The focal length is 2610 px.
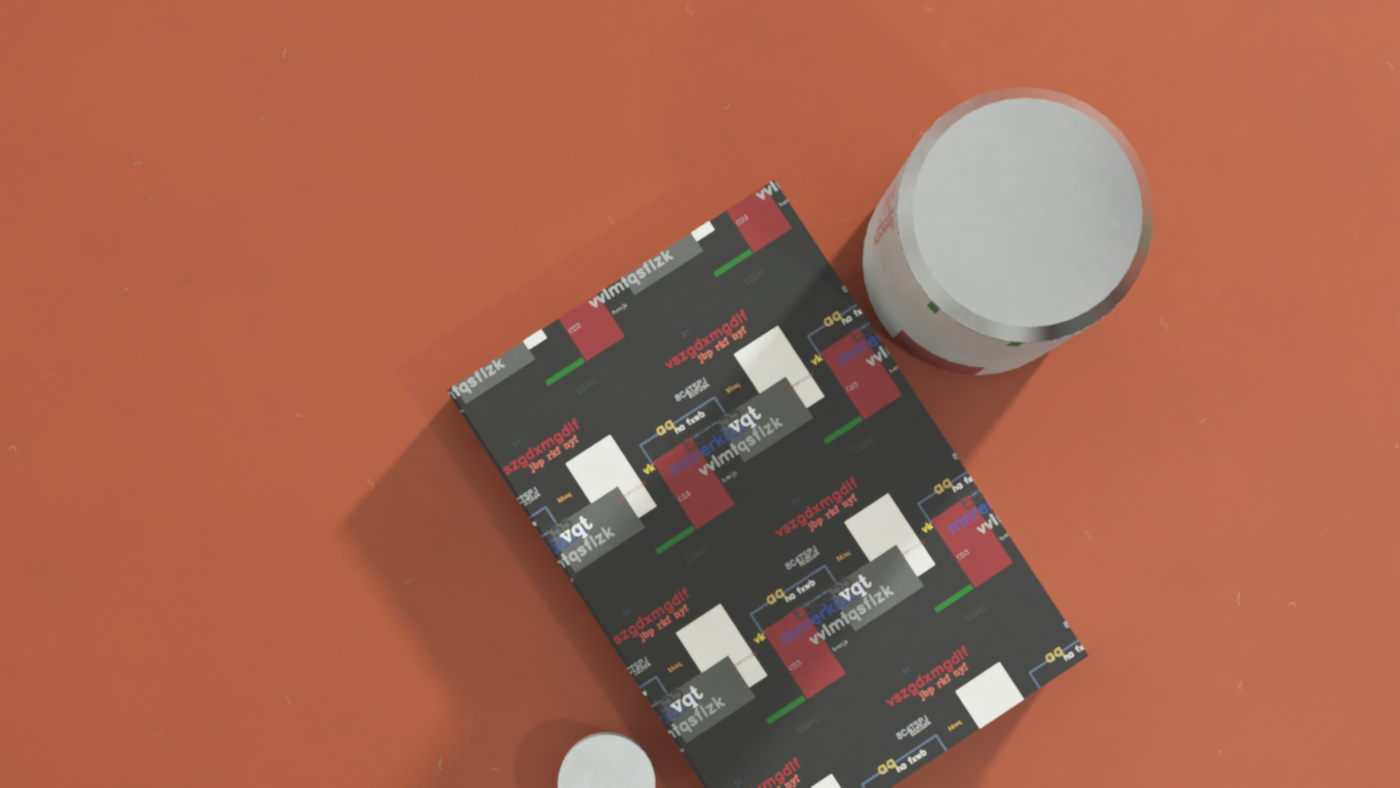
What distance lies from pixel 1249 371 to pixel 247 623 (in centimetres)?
33.5

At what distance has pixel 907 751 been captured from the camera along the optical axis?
0.816m

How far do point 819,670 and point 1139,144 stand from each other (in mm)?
205

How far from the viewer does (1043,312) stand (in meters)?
0.743

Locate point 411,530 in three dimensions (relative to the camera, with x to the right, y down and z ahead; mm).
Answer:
(-93, 44, 841)

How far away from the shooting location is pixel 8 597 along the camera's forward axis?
2.740 ft

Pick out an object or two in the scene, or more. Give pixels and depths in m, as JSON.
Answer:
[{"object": "can", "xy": [1007, 231], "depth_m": 0.745}]

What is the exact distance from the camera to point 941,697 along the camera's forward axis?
818 mm

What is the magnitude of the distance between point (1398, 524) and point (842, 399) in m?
0.190

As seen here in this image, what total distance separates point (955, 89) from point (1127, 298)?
0.292 feet

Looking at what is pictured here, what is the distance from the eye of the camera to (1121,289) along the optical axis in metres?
0.746

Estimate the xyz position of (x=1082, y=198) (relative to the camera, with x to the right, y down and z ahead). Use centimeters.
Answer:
(10.9, -5.6, 74.6)

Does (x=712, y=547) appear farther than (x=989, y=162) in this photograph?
Yes

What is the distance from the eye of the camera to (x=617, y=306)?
82.5 centimetres

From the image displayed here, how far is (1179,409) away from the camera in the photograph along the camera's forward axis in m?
0.853

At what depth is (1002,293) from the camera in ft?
2.438
